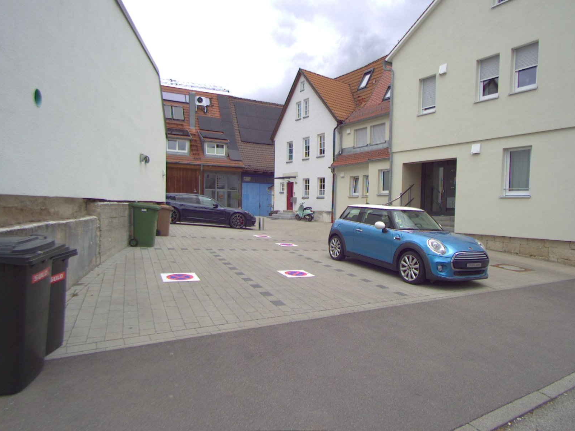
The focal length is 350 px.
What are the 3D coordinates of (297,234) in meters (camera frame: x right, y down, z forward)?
(0.43, 0.75, 14.66)

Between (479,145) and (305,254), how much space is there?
7.10m

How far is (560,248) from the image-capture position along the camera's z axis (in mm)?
9533

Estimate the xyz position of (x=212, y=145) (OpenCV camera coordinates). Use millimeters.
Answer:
(-6792, -6049, 32019)

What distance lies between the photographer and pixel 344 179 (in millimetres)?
20610

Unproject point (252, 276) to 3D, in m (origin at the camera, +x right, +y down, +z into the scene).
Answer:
(-0.62, 1.05, 6.32)

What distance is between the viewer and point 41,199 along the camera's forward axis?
4.88m

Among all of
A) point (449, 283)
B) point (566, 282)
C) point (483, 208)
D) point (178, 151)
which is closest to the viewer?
point (449, 283)

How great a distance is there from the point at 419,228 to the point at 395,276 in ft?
3.43

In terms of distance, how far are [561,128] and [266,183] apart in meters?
26.4

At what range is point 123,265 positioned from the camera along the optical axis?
21.7ft

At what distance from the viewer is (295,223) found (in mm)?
19663

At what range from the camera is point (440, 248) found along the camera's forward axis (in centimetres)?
643

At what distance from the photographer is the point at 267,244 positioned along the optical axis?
10.3 meters

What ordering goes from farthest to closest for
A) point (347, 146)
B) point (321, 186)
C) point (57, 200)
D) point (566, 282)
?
1. point (321, 186)
2. point (347, 146)
3. point (566, 282)
4. point (57, 200)

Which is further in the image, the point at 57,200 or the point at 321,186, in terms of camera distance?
the point at 321,186

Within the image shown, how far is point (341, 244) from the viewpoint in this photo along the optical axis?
28.1ft

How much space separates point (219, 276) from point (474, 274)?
15.3 ft

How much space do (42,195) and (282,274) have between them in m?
3.94

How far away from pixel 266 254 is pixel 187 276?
283 centimetres

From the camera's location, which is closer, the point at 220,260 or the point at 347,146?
the point at 220,260

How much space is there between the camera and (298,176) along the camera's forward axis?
24.7 meters

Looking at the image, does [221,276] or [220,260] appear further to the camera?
[220,260]
